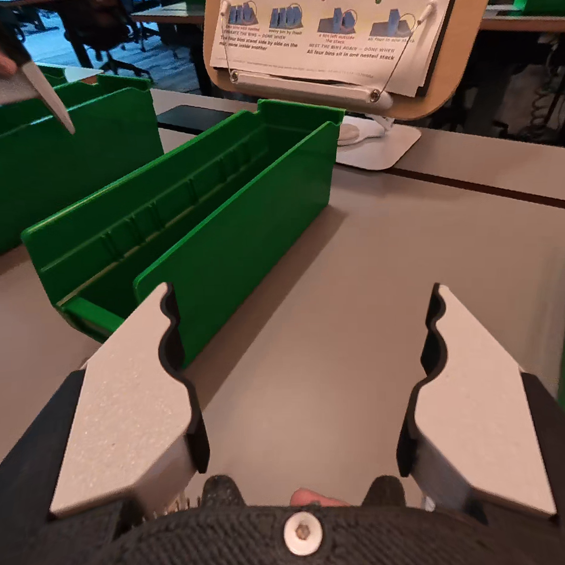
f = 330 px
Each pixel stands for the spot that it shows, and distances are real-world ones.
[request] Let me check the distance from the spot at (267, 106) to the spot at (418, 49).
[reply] 16.4cm
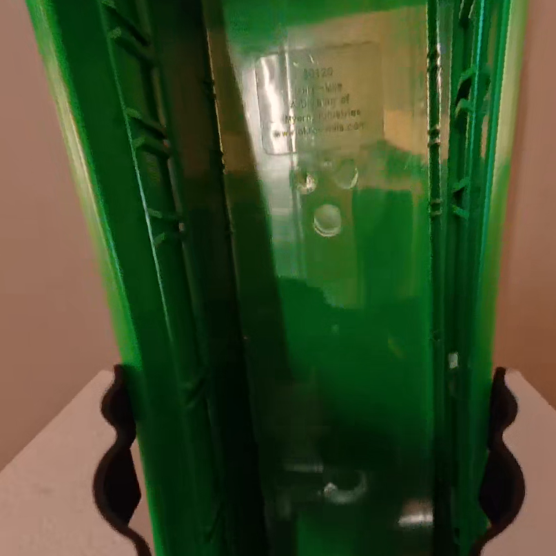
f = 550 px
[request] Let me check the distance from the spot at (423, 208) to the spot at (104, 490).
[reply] 13.9cm
